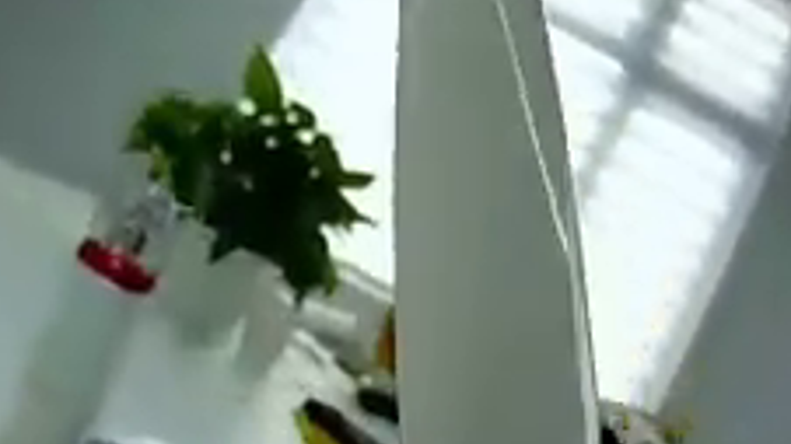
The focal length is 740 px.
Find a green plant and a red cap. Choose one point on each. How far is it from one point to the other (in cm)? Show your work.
Green plant: pixel (250, 166), depth ~ 94.4 cm
Red cap: pixel (99, 256), depth ~ 30.4 cm
Offset in the image plane ~ 15.5 cm
Depth offset = 94.4 - 30.4 = 64.0 cm
Distance = sqrt(offset in the image plane**2 + depth offset**2) = sqrt(15.5**2 + 64.0**2) = 65.9 cm
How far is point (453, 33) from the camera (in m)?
0.100
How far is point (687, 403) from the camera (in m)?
2.400
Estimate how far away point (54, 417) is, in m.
0.296
